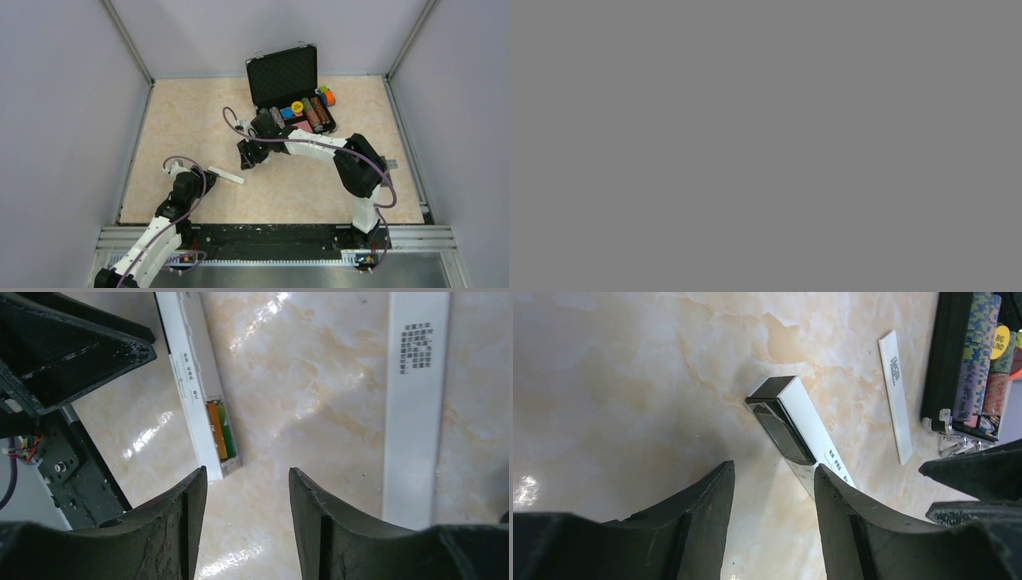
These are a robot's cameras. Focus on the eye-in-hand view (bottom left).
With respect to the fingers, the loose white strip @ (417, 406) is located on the right.
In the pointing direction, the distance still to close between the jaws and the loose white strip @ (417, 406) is 0.033 metres.
